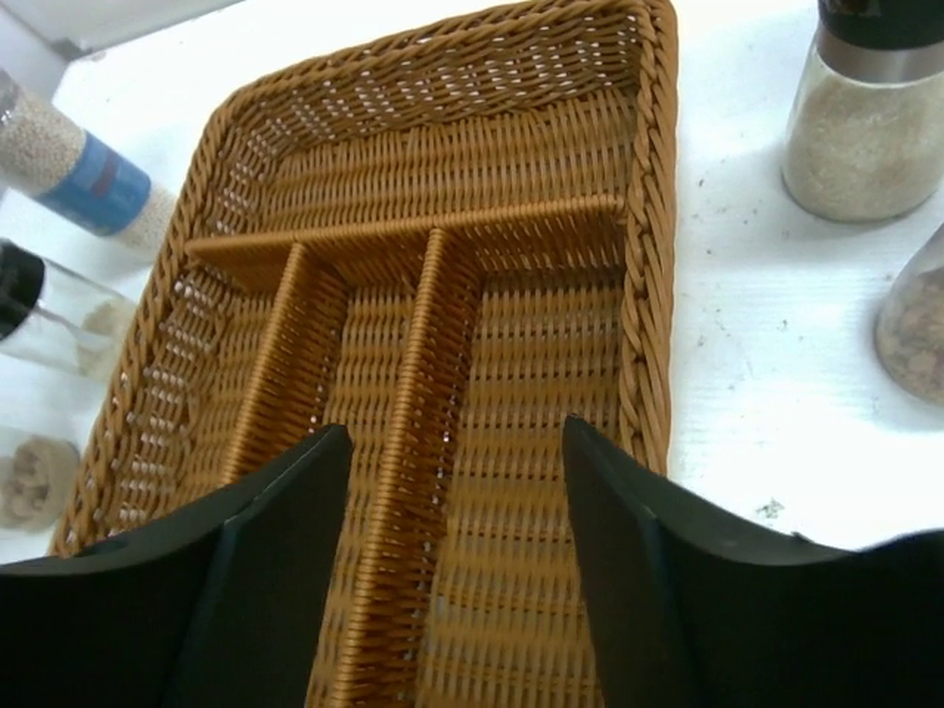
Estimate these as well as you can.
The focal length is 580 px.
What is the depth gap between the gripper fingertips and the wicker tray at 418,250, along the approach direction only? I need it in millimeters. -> The along-axis distance from the fingertips to the wicker tray at 418,250 works out to 149 millimeters.
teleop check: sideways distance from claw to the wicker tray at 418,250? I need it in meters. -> For the fingers to line up with the wicker tray at 418,250, the hand should shift 0.022 meters to the left.
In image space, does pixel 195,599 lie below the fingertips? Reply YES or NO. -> YES.
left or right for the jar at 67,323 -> Relative to my fingers, the jar at 67,323 is on my left.
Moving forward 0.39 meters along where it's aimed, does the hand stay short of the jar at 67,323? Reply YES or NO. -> NO
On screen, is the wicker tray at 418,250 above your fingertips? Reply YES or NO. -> YES.
